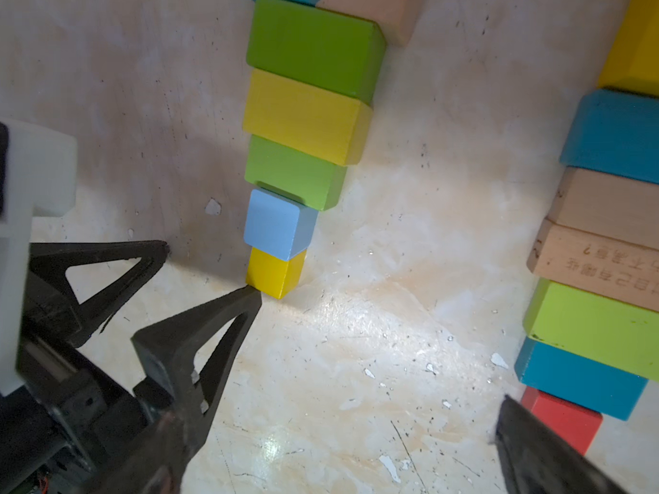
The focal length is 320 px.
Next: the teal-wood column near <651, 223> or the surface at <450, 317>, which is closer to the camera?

the teal-wood column near <651, 223>

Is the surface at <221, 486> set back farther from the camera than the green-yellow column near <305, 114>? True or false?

true

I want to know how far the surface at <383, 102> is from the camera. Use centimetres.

approx. 17.3 centimetres

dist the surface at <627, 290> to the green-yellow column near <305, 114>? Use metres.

approx. 0.169 metres

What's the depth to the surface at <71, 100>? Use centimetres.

approx. 24.6 centimetres

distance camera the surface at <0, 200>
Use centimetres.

approx. 11.2 centimetres

